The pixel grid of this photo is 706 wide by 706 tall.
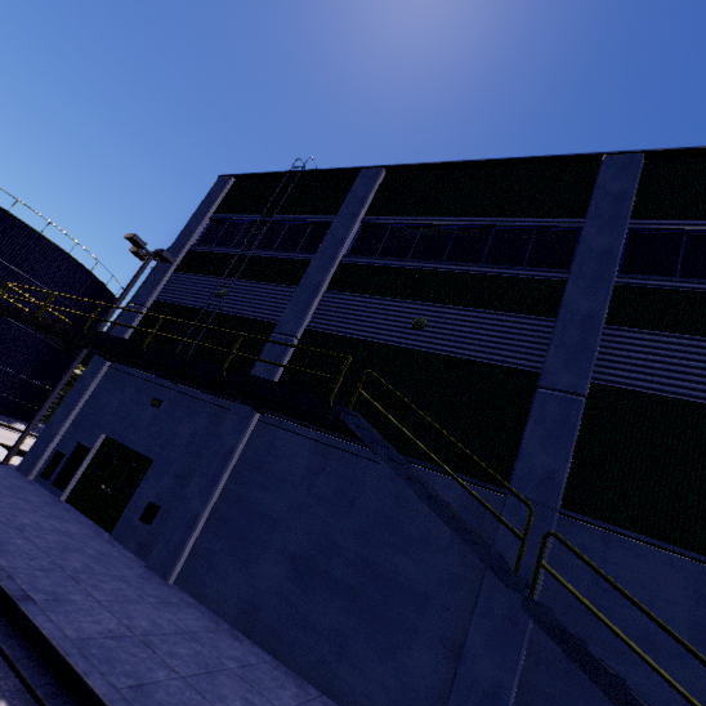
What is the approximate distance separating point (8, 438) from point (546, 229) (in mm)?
27440

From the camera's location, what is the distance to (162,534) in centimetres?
1095

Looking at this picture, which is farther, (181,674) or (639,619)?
(639,619)

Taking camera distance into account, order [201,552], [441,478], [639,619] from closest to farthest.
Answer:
[639,619], [441,478], [201,552]

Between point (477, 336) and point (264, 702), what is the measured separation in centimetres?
880

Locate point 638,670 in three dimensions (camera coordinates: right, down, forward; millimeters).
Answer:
(4624, 5156, 6502)

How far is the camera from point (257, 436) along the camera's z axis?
1171 centimetres

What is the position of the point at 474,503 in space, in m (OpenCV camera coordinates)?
(2.59, 3.22, 8.69)

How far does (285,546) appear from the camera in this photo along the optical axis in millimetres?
9730

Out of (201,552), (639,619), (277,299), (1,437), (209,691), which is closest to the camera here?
(209,691)

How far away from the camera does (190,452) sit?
485 inches

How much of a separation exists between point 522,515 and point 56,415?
16.4m

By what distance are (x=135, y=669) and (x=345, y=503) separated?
5004 millimetres

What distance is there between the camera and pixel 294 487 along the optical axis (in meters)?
10.4

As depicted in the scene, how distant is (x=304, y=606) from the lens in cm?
888

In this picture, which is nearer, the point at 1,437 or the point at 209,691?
the point at 209,691

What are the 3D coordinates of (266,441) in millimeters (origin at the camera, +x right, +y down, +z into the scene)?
(-2455, 2504, 11505)

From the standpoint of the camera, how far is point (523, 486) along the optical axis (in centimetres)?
831

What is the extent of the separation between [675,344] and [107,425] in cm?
1668

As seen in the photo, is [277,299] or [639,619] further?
[277,299]

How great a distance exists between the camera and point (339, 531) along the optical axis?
372 inches

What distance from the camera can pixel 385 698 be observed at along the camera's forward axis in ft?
24.6

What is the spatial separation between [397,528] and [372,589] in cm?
133
